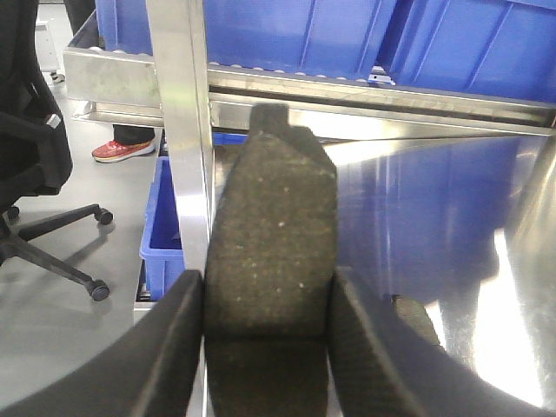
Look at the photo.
d_depth(the office chair seen at (35, 166), the spot at pixel (241, 232)): 39 inches.
straight-line distance the small blue crate seen at (166, 235) to the office chair seen at (35, 166): 17 inches.
depth reading for the small blue crate seen at (166, 235): 38 inches.
camera range to the spot at pixel (41, 139): 43 inches.
the spot at pixel (495, 89) depth: 29 inches.
the spot at pixel (122, 214) distance to camera: 65 inches.
more remote of the spot at pixel (385, 380) and the spot at pixel (427, 29): The spot at pixel (427, 29).
depth to the spot at pixel (347, 281): 4 inches.
